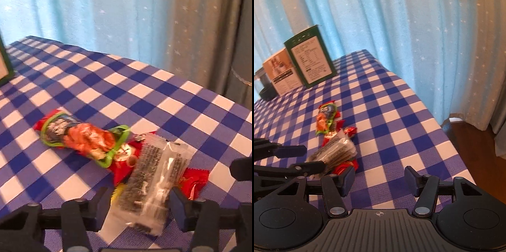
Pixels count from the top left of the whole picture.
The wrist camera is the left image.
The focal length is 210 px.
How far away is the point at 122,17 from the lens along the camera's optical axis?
0.77 metres

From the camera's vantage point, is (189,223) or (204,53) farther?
(204,53)

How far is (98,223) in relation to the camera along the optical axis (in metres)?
0.10

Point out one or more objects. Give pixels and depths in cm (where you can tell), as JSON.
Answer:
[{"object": "clear snack packet", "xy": [153, 184]}, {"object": "red snack wrapper", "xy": [123, 163], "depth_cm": 20.2}]

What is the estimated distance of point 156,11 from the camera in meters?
0.88

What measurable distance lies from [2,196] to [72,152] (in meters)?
0.10

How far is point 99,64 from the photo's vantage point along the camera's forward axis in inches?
15.16

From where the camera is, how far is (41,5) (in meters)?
0.61

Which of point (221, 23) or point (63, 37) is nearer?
point (63, 37)

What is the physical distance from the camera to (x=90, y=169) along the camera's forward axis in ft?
0.76

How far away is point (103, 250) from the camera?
59mm

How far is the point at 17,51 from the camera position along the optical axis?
513 millimetres

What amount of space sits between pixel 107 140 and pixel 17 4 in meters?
0.61

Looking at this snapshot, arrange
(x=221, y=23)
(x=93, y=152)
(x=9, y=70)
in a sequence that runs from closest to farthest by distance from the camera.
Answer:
(x=93, y=152), (x=9, y=70), (x=221, y=23)

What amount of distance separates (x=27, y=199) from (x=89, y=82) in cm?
21.2

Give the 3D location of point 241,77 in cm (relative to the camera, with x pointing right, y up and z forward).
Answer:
(64.4, 28.1, 105.7)

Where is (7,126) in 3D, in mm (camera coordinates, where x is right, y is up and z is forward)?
(-182, 2, 290)

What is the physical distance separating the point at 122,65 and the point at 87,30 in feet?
1.55
